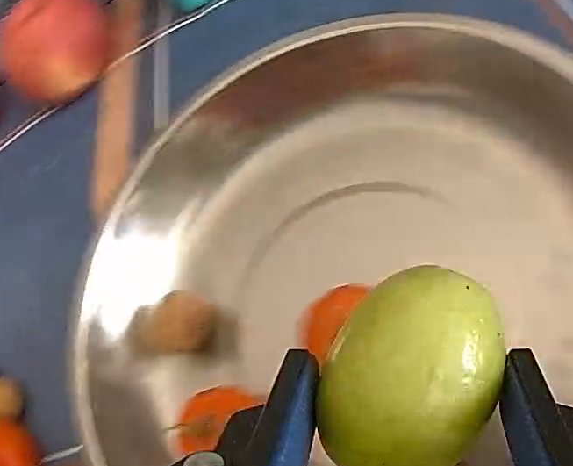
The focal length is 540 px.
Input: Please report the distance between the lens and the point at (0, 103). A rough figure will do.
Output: around 39cm
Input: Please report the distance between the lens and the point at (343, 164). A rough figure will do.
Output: around 22cm
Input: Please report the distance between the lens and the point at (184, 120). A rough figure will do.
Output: around 23cm
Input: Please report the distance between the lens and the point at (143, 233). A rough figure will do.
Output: around 23cm
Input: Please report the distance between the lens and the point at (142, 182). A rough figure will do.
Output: around 23cm
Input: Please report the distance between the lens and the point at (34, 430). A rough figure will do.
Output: around 25cm
